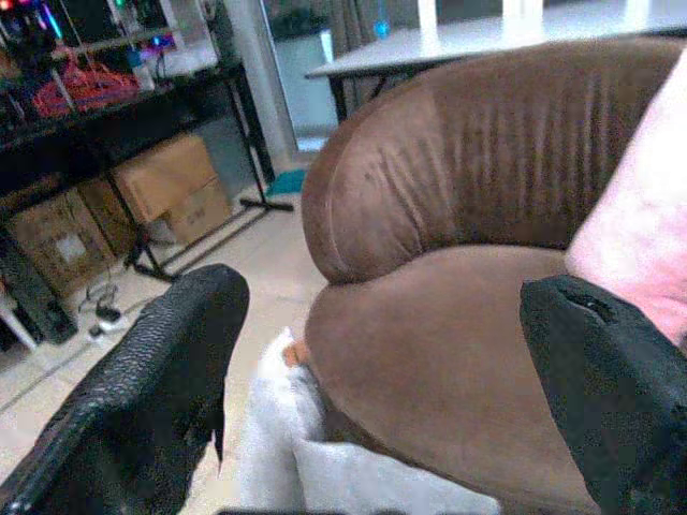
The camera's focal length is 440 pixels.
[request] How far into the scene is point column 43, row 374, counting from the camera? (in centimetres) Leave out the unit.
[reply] 143.9
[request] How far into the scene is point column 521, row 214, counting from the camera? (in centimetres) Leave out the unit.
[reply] 87.2
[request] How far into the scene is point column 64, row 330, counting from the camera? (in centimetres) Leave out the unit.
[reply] 158.0
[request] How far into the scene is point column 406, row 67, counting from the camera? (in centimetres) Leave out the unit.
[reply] 106.7
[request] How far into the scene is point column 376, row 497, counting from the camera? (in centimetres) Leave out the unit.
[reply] 56.3
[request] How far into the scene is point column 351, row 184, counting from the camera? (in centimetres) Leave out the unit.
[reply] 84.3
